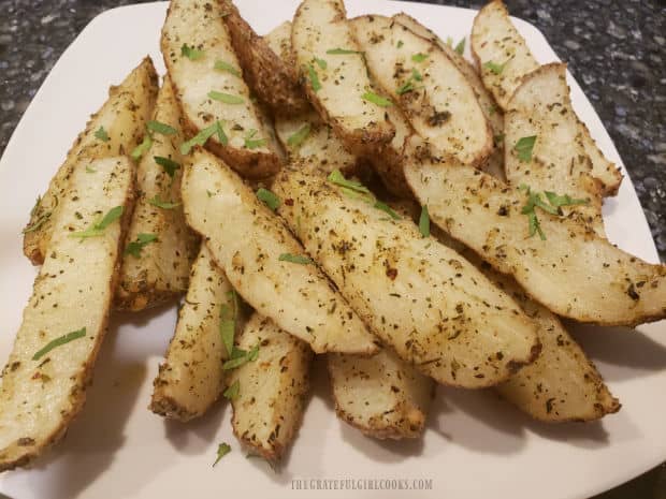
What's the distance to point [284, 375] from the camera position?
About 25.3 cm
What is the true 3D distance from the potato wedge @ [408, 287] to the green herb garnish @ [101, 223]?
About 9.5 cm
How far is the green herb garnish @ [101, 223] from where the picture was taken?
About 25.8 cm
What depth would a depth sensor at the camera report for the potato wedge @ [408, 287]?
About 24.3 cm
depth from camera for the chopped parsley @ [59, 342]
About 24.0 cm
